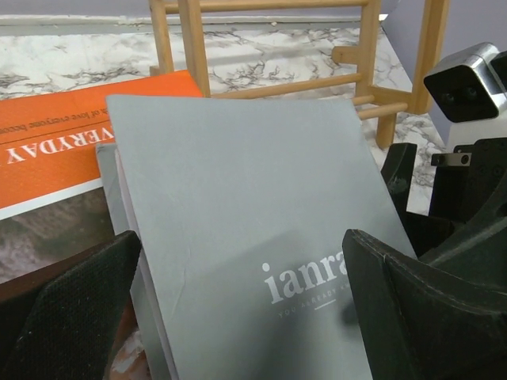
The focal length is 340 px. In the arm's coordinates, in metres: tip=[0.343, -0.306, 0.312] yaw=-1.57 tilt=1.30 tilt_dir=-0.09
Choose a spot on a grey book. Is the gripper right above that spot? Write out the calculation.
Grey book: at (250, 180)
Going straight down, the gripper lands at: (240, 236)
Gap right in the image ~ 0.004 m
Gap up in the image ~ 0.027 m
Image right, in the arm's axes = (cos(yaw), sin(yaw)) = (cos(-1.57), sin(-1.57)) = (0.001, -1.000)
Image up, in the arm's axes = (-sin(yaw), cos(yaw)) = (1.000, 0.001)
Move = gap right * image right + gap up * image up = 0.004 * (0.001, -1.000) + 0.027 * (1.000, 0.001) = (0.027, -0.004) m
New position = tip + move = (0.343, -0.306) + (0.027, -0.004) = (0.370, -0.310) m
Length of the move = sqrt(0.027**2 + (-0.004)**2) = 0.027 m
Lined up (within 0.02 m)? 0.027 >= 0.02, so no
